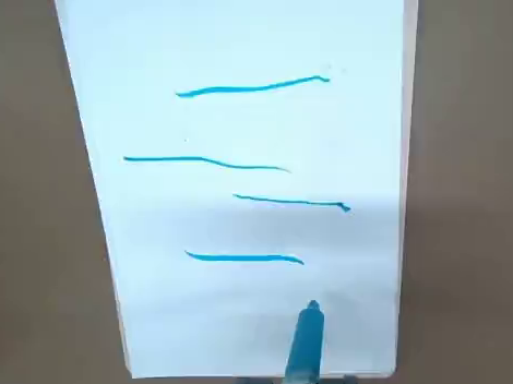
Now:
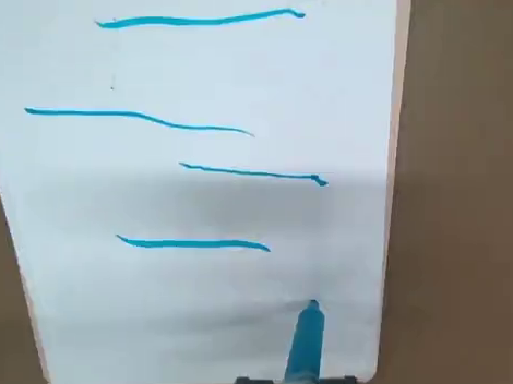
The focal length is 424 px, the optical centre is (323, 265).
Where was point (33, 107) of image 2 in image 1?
[129, 155]
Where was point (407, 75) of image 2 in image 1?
[414, 121]
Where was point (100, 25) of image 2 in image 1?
[179, 95]
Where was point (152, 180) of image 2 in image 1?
[212, 208]
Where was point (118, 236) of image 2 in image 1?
[186, 251]
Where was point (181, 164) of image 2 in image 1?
[234, 195]
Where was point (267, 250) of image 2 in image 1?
[302, 263]
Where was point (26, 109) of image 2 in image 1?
[125, 157]
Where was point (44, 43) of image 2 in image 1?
[139, 110]
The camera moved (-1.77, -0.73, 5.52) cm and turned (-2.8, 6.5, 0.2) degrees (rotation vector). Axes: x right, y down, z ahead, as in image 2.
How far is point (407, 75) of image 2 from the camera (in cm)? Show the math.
In image 1: (414, 121)
Lens distortion: small
Without the rotation = (414, 121) rotated by (2.8, -6.5, -0.2) degrees = (365, 100)
Shift in x = 365 - 407 = -42 px
Pixels from centre = 365 - 323 = 42 px
Depth = (focal length * move right - pixels from centre * move ahead) / shift = (424 * (-1.77) - 42 * 5.52) / (-42) = (-750.48 - 231.84) / (-42) = -982.32 / (-42) = 23.4 cm
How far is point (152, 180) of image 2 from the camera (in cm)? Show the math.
In image 1: (212, 208)
Lens distortion: small
Without the rotation = (212, 208) rotated by (2.8, -6.5, -0.2) degrees = (157, 185)
Shift in x = 157 - 152 = 5 px, too small to triangulate
Depth: about 23.7 cm
